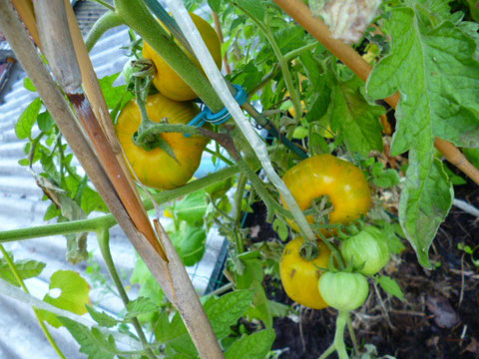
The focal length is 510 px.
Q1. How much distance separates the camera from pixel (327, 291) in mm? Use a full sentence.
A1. The range from the camera to pixel (327, 291) is 359 mm.

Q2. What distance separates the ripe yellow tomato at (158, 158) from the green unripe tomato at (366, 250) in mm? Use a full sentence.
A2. The distance of the ripe yellow tomato at (158, 158) from the green unripe tomato at (366, 250) is about 163 mm.

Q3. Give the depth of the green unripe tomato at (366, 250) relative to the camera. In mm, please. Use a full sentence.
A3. The photo places the green unripe tomato at (366, 250) at a depth of 359 mm.

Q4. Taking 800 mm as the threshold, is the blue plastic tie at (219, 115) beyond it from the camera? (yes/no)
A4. no

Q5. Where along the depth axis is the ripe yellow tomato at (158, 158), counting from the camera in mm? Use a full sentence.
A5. Seen from the camera, the ripe yellow tomato at (158, 158) lies at a depth of 374 mm.

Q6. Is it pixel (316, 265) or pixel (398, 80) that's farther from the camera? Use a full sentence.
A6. Of the two, pixel (316, 265) and pixel (398, 80), the farther is pixel (316, 265).

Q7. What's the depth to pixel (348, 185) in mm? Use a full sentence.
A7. Along the camera's viewing axis, pixel (348, 185) is 392 mm out.

